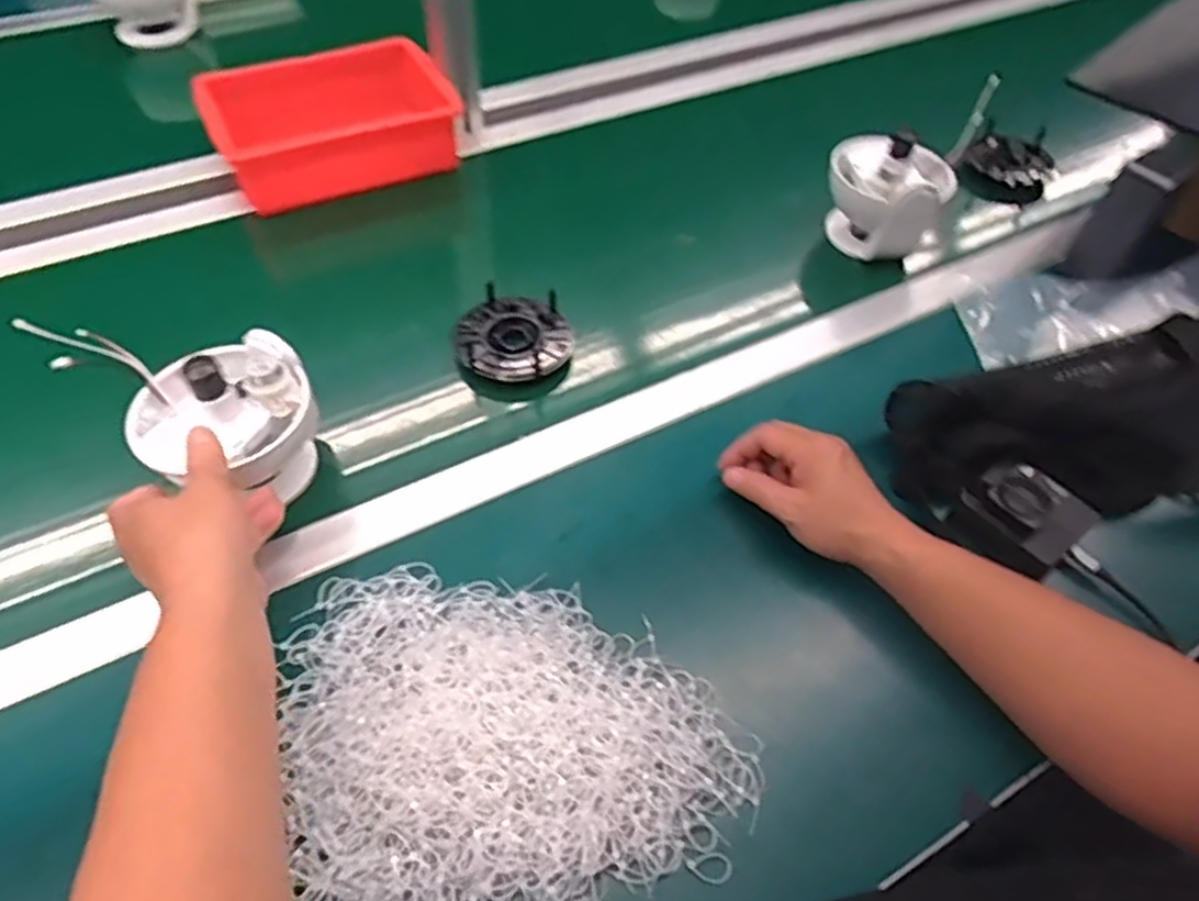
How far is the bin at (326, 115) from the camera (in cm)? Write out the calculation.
Opposite edges: (215, 150), (456, 89)
Actual size ≈ 27.4 cm
Apparent size = √((456 - 215)² + (150 - 89)²) = 249 px
Focal length ≈ 770 px
Depth = focal length × actual size / apparent size = 770 × 27.4 / 249 = 84.7 cm
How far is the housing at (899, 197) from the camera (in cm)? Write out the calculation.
Opposite edges: (829, 188), (958, 188)
Actual size ≈ 13.3 cm
Apparent size = 958 - 829 = 129 px
Depth = focal length × actual size / apparent size = 770 × 13.3 / 129 = 79.4 cm
